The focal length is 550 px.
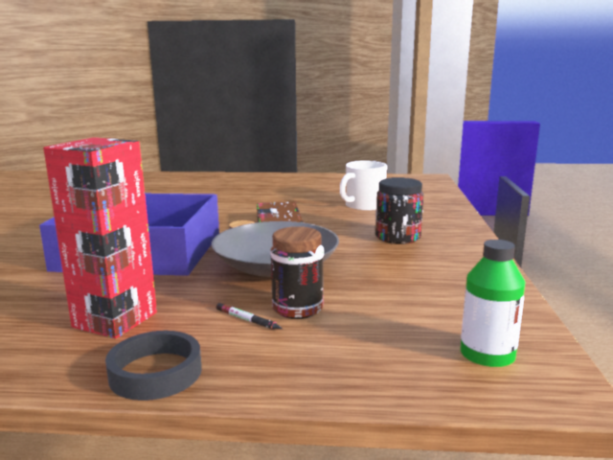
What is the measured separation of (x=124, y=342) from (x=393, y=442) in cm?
29.1

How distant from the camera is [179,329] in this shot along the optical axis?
2.153ft

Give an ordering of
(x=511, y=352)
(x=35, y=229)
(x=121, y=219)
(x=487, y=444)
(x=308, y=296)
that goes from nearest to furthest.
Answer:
(x=487, y=444) → (x=511, y=352) → (x=121, y=219) → (x=308, y=296) → (x=35, y=229)

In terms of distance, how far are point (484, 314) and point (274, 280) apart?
24.7 cm

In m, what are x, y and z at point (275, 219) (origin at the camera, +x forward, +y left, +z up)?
(0.957, 0.054, 0.017)

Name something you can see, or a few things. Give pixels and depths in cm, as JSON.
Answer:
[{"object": "box", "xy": [102, 233], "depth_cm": 59.4}, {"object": "pen", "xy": [248, 316], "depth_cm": 66.8}, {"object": "jar", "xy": [297, 272], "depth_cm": 65.2}, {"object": "bottle", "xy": [492, 307], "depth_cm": 55.4}]

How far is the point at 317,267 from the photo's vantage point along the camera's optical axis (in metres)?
0.663

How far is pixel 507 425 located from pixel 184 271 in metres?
0.493

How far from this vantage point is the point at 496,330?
0.560 m

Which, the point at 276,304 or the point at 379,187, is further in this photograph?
the point at 379,187

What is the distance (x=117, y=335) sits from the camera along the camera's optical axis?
0.636 metres

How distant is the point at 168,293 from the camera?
0.751 meters

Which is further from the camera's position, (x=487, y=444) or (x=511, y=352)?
(x=511, y=352)

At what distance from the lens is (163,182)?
1375mm

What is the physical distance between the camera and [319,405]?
514mm

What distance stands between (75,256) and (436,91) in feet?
7.026

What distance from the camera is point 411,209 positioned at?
0.909 metres

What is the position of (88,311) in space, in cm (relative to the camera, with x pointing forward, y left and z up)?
(64.0, 25.2, -9.5)
